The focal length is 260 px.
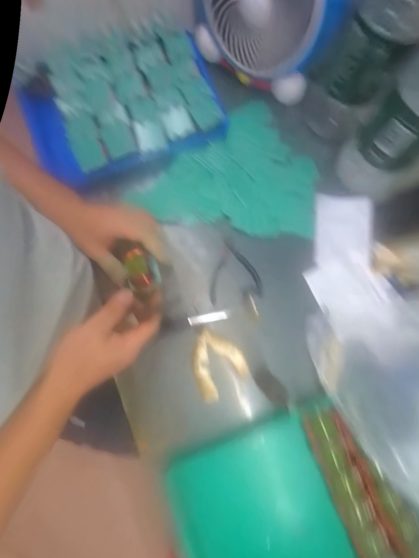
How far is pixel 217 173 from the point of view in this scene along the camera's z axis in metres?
0.454

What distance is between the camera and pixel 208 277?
44.5 cm

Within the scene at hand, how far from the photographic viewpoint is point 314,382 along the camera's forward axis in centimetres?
39.9

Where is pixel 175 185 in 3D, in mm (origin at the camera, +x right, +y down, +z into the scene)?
(-60, -166, 459)

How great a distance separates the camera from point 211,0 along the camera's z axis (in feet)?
1.275

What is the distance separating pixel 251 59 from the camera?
439 millimetres

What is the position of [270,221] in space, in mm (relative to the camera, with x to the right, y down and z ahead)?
(106, -100, 455)

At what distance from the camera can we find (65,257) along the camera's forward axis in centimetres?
33.6

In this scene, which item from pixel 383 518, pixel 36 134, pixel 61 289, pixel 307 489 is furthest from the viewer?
pixel 36 134

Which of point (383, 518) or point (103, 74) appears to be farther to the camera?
point (103, 74)

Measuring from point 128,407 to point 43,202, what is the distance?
0.326 meters

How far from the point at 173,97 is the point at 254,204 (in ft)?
0.740

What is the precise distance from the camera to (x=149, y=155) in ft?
1.450

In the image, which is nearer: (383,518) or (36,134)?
(383,518)

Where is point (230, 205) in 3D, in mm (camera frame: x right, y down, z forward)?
(36, -128, 453)

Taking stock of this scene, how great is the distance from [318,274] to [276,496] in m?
0.374

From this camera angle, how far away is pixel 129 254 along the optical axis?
36.5cm

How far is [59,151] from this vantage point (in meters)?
0.451

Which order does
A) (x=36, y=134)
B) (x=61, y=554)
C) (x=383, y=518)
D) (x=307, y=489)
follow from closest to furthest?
1. (x=383, y=518)
2. (x=307, y=489)
3. (x=36, y=134)
4. (x=61, y=554)

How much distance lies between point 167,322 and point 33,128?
16.98 inches

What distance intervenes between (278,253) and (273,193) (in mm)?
111

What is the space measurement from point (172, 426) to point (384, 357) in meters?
0.337
